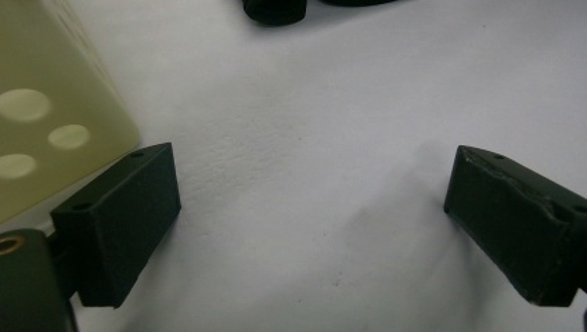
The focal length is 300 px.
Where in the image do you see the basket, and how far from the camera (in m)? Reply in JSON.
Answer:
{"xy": [42, 118], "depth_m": 0.073}

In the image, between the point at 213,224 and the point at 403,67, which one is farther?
the point at 403,67

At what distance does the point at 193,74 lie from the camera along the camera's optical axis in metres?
0.121

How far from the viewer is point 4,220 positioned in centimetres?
9.2

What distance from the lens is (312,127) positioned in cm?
11.1

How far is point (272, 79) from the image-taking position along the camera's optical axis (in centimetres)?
12.1

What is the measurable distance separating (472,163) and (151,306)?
9.6 cm

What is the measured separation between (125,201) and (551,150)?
0.140 m

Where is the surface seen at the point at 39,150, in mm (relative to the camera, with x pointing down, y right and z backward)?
(-4, -68, -79)

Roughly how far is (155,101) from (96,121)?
1.32 inches

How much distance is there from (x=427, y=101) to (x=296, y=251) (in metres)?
0.077

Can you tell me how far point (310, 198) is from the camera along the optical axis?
0.327 ft

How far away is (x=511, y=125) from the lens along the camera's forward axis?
114mm

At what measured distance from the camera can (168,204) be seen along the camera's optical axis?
8.4cm

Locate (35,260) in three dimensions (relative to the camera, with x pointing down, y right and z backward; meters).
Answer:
(0.016, -0.045, -0.052)

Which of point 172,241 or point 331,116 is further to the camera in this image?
point 331,116

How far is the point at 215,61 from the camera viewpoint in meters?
0.124

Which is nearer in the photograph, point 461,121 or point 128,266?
point 128,266
